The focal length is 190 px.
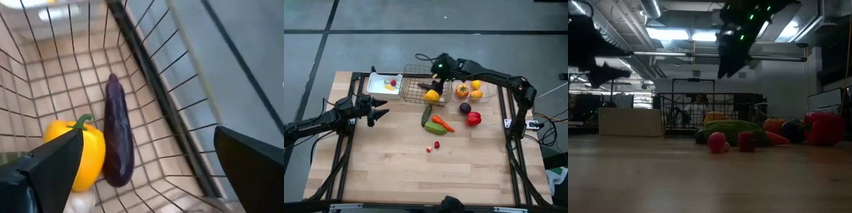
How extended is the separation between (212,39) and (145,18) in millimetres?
1173

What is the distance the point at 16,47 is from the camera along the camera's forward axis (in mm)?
284

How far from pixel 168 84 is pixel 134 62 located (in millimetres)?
72

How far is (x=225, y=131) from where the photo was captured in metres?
0.099

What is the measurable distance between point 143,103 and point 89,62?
4.49 inches

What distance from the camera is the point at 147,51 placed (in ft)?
1.102

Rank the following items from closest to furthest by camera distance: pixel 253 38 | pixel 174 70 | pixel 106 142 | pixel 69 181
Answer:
pixel 69 181
pixel 106 142
pixel 174 70
pixel 253 38

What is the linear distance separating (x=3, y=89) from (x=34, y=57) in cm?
6.6

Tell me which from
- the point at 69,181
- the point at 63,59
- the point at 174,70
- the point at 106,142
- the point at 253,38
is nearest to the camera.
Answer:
the point at 69,181

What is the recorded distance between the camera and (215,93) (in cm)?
126.7

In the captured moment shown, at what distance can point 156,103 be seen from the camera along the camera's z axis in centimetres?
33.0

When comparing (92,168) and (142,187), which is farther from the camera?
(142,187)

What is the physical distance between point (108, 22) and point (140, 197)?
297mm

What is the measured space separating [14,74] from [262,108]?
146.9cm

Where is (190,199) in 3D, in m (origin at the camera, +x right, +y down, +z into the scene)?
(0.075, 0.145, 0.304)

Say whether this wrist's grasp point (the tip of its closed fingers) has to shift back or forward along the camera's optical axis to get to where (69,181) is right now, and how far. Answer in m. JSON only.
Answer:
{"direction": "back", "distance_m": 0.021}

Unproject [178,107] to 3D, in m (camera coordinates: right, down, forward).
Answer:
(0.060, 0.003, 0.329)

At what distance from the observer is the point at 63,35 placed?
30.4 centimetres

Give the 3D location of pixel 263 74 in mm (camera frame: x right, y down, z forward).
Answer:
(849, -227, 1415)

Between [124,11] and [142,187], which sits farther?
[124,11]

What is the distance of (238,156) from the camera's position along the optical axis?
0.088 m

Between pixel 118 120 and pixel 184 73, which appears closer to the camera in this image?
pixel 118 120

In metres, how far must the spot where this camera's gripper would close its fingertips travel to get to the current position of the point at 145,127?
0.203

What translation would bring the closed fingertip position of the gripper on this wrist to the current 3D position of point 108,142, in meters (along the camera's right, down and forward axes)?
(-0.048, 0.029, 0.145)

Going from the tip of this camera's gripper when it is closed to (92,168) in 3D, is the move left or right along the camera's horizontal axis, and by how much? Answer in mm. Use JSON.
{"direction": "left", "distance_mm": 57}

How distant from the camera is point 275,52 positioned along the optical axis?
4.970ft

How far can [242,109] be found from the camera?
129.7cm
